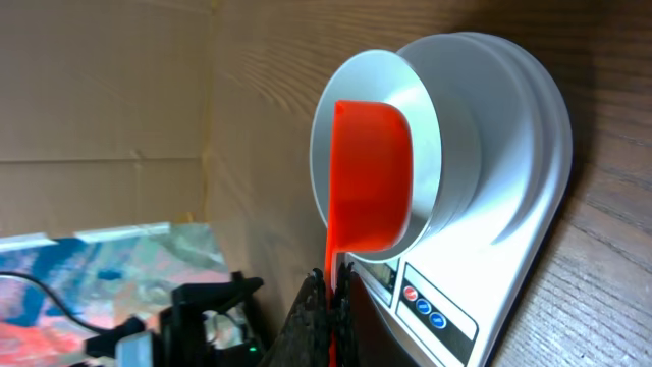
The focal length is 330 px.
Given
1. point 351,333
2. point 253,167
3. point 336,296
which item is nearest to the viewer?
point 351,333

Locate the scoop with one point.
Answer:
[372,173]

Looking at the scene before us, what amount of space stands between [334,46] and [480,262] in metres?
0.266

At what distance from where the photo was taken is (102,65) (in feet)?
2.483

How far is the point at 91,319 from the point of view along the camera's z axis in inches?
39.12

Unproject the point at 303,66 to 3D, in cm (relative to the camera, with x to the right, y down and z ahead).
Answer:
(-2.5, -14.7, 42.2)

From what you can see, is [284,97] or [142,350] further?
[284,97]

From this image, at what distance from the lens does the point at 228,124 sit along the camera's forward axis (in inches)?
29.03

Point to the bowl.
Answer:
(433, 112)

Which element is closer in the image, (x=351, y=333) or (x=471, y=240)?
(x=351, y=333)

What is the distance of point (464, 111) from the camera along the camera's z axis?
0.168 metres

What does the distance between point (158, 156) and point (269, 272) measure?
1.745ft

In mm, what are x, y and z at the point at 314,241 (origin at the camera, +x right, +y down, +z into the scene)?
(-11, 76, 424)

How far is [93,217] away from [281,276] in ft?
2.164

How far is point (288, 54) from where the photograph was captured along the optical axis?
0.456 m

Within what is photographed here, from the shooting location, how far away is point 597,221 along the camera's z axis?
16.4 centimetres

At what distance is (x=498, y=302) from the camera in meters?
0.189

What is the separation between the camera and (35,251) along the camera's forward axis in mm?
851

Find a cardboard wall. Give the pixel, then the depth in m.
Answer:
(102, 82), 0.770 m

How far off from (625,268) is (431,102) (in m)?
0.123
